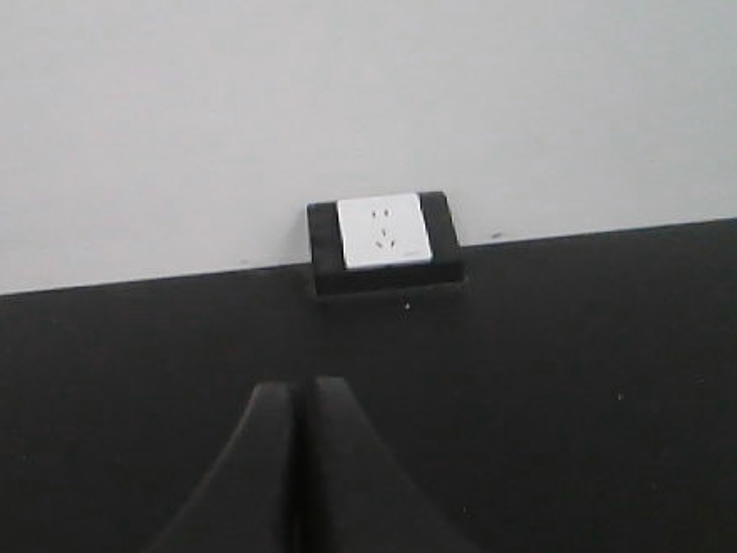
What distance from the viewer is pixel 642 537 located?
49.5 centimetres

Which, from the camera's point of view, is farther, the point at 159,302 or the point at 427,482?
the point at 159,302

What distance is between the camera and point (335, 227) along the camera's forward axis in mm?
822

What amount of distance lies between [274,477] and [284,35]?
2.387 ft

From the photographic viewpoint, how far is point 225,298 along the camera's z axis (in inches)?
31.59

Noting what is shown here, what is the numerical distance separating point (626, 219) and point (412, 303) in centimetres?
28.4

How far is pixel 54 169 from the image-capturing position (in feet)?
2.596

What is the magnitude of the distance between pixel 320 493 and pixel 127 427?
554 millimetres

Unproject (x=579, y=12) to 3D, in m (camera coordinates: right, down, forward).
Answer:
(0.202, -0.255, 0.799)

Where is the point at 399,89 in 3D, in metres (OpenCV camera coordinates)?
(0.031, -0.186, 0.810)

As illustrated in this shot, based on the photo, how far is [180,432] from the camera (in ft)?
1.986

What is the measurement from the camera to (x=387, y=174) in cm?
85.0

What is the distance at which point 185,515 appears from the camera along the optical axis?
0.081 m

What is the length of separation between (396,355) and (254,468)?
1.980ft

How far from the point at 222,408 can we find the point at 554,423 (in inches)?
9.56

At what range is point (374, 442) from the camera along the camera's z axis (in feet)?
0.316

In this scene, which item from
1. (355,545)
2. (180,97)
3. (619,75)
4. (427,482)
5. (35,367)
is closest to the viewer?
(355,545)

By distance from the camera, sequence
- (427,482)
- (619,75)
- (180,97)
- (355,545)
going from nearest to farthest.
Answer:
(355,545), (427,482), (180,97), (619,75)

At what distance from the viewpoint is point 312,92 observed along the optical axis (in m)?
0.799

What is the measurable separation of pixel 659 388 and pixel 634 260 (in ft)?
0.760

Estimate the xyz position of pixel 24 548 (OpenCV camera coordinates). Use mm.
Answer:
(-211, 167, 501)

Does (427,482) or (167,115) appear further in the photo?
(167,115)

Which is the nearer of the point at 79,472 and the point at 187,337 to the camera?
the point at 79,472
